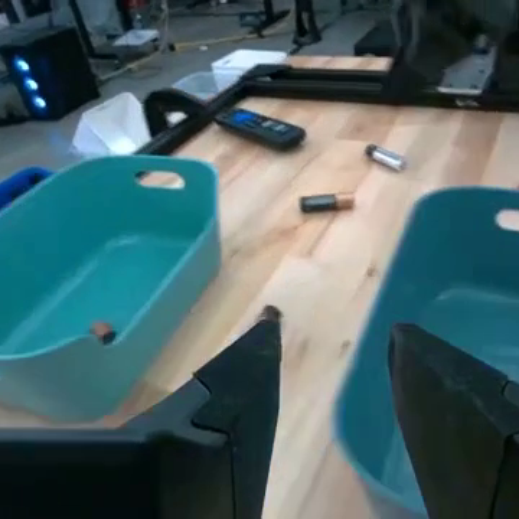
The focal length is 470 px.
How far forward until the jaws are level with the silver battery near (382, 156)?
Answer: 401 mm
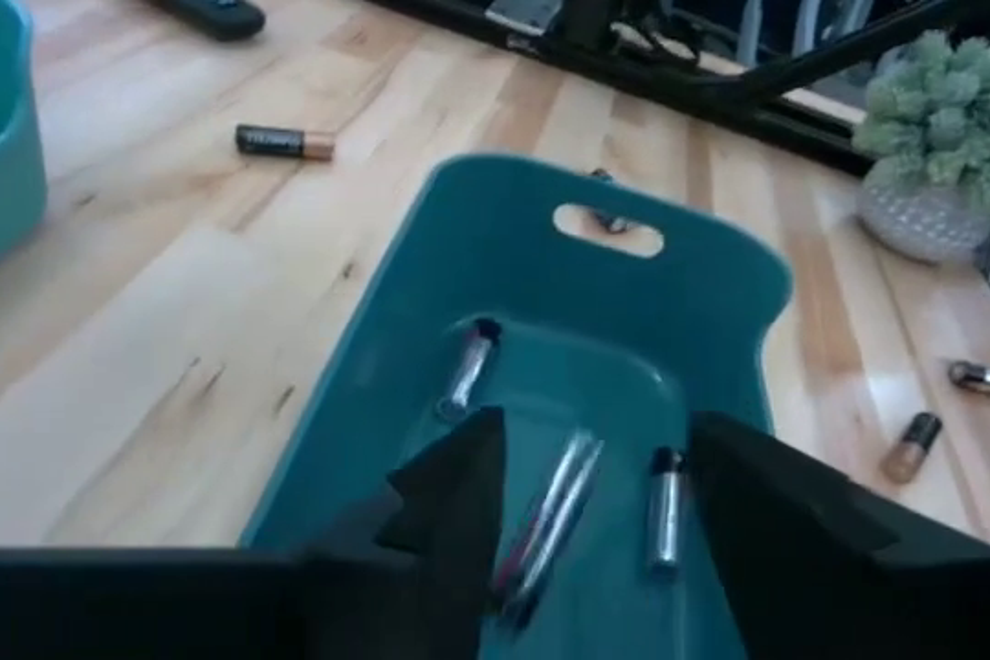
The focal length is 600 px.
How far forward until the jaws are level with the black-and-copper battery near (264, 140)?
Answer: 237 mm
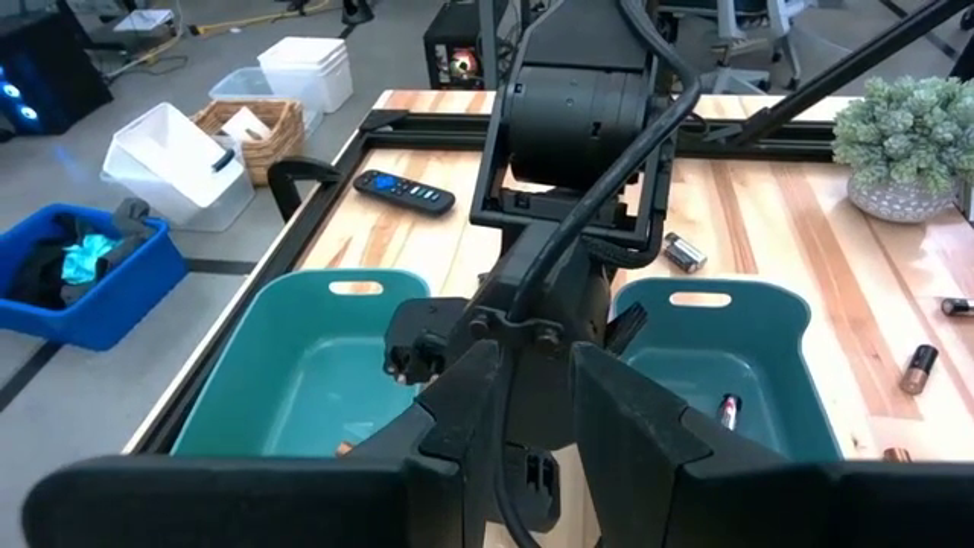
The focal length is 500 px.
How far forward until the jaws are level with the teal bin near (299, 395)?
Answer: 269 mm
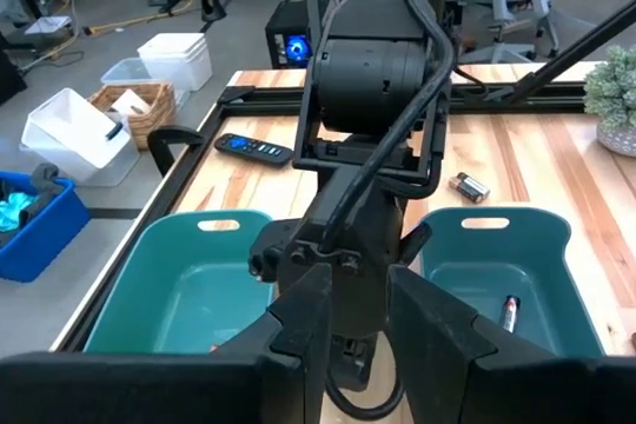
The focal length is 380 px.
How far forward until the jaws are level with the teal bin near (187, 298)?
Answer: 280 mm
